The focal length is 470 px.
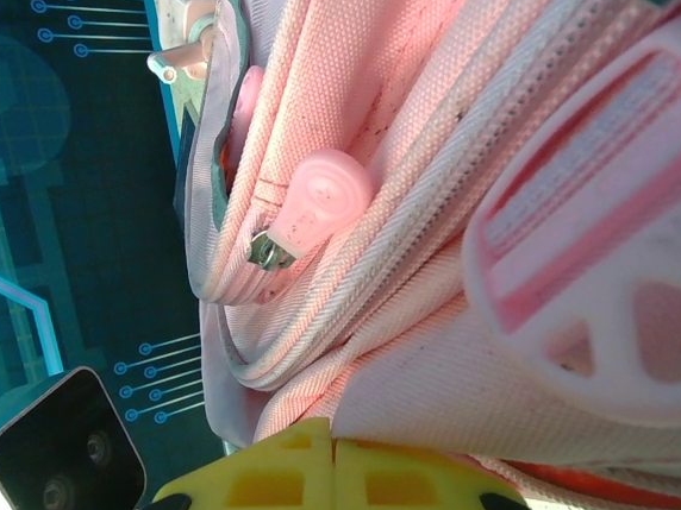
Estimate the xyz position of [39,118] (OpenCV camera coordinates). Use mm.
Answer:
(-398, -182, 606)

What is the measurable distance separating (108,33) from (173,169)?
20.3 cm

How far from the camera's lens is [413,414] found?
70 millimetres

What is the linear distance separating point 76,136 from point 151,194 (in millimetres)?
123

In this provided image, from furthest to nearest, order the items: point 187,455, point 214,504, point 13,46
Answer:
point 187,455 > point 13,46 > point 214,504

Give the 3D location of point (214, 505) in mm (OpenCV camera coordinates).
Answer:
(-16, 33, 59)

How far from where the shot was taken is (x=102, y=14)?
0.647m

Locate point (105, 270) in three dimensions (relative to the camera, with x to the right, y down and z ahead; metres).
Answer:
(-0.334, 0.022, 0.649)

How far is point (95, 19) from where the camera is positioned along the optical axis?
2.104 feet

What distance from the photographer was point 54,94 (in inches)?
24.22

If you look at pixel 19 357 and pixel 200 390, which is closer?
pixel 19 357

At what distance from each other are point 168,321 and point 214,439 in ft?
0.690

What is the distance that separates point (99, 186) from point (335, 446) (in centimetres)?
67.5

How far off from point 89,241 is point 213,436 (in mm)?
359

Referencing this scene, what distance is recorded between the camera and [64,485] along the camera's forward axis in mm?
109

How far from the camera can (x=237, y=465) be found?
0.069 metres

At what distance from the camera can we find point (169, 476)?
27.53 inches

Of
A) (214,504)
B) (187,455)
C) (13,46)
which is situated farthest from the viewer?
(187,455)

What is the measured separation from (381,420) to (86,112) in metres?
0.704

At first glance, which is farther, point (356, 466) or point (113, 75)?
point (113, 75)

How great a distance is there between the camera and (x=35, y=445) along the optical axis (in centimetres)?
10.5

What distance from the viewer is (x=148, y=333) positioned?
68.2 cm

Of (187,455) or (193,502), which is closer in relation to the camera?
(193,502)
